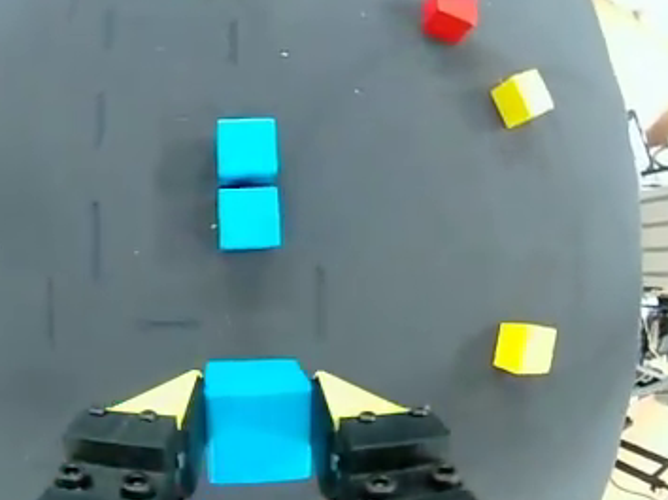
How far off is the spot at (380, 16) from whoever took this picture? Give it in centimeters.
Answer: 24.8cm or so.
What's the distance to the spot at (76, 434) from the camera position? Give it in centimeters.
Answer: Around 6.0cm.
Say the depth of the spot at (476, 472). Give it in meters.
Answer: Approximately 0.258m.
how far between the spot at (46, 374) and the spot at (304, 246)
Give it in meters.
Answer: Roughly 0.182m.
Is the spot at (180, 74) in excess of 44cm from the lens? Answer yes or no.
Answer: no
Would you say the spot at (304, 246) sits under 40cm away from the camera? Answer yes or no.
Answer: yes
